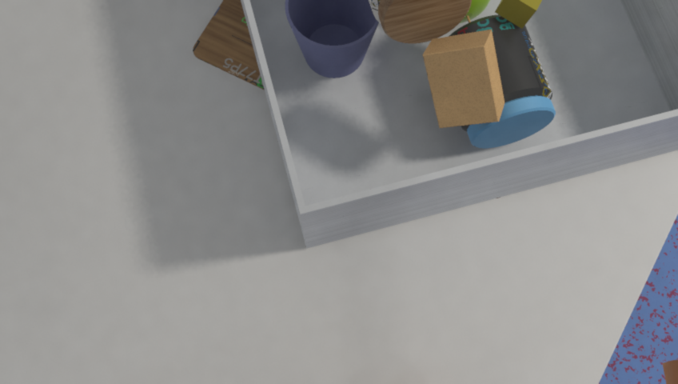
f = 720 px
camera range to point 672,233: 136.7 centimeters
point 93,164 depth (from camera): 71.9 centimeters
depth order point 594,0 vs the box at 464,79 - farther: point 594,0
